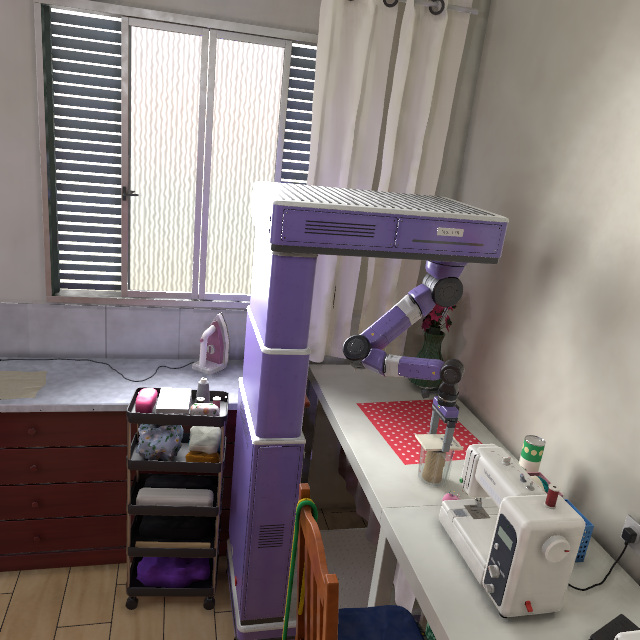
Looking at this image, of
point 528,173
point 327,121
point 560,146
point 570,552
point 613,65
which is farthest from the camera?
point 327,121

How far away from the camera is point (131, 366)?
2.699 m

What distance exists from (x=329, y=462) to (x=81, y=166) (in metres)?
1.845

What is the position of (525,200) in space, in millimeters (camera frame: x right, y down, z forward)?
(810, -471, 2334)

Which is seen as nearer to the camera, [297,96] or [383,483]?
[383,483]

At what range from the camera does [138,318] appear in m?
2.743

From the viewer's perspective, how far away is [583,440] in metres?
1.972

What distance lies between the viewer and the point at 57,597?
2.422 meters

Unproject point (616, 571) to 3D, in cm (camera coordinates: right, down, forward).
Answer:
(88.0, 74.6, 175.7)

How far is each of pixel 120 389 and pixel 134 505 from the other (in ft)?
1.615

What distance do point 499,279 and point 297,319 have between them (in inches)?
42.68

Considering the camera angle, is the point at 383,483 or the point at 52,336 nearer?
the point at 383,483

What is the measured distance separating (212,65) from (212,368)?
4.278ft

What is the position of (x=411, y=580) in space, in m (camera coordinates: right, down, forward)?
(0.261, 0.742, 1.686)

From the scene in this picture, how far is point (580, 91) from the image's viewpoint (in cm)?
203.4

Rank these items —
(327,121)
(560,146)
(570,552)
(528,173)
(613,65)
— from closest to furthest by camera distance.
(570,552)
(613,65)
(560,146)
(528,173)
(327,121)

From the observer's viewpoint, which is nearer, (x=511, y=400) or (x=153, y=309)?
(x=511, y=400)

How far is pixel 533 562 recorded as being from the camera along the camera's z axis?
57.92 inches

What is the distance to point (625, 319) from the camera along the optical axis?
1.805 metres

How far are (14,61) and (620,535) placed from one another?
272.9 cm

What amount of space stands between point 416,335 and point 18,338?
1913 mm

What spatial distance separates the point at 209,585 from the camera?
2467mm

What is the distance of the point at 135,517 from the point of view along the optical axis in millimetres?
2477
